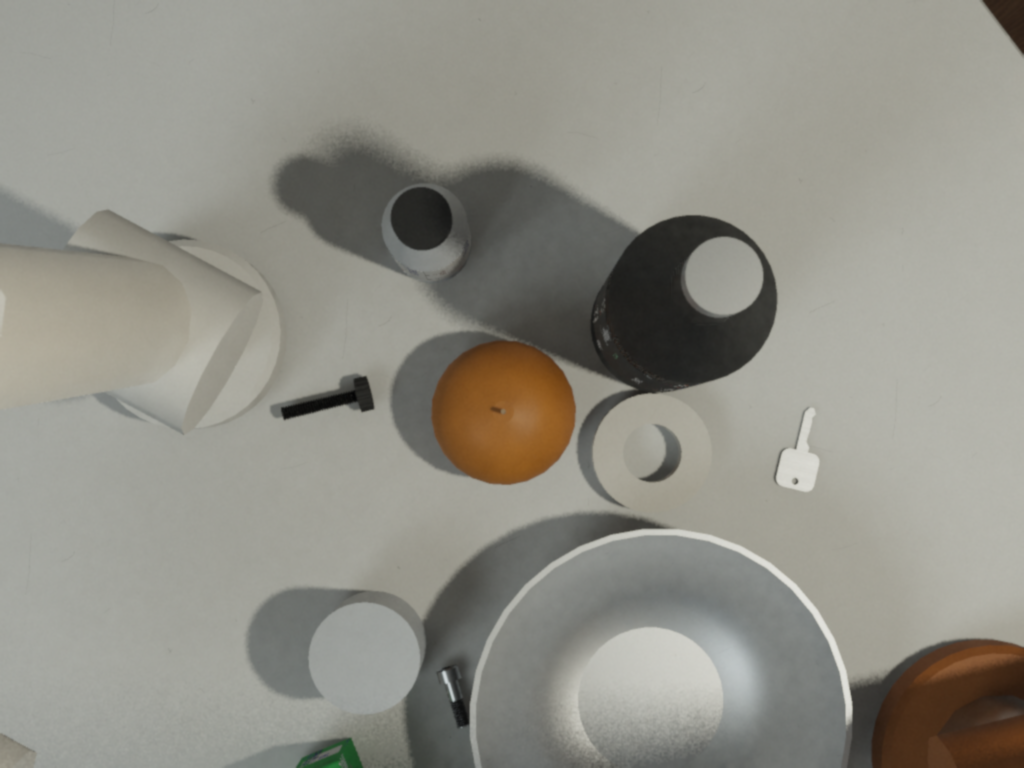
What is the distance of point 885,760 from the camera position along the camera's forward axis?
94.0 cm

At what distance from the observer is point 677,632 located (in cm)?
97.0

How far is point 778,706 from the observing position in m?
0.954

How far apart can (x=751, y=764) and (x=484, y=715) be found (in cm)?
15.4

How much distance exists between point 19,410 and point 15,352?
0.435 metres

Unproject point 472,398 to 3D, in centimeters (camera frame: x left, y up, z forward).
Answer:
(2.0, -0.7, 91.0)

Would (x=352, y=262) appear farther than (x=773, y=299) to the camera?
Yes

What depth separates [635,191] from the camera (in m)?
0.982

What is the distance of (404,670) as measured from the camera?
35.70 inches

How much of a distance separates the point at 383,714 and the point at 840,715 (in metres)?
0.249

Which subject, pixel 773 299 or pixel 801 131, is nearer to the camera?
pixel 773 299

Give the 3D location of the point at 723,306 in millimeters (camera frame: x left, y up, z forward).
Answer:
(-81, 30, 678)

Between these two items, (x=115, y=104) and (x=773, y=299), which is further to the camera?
(x=115, y=104)

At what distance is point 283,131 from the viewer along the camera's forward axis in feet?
3.223

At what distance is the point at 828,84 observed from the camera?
983 mm

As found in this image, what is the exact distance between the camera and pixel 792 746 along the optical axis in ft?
3.096

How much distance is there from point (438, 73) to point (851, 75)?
0.757 ft
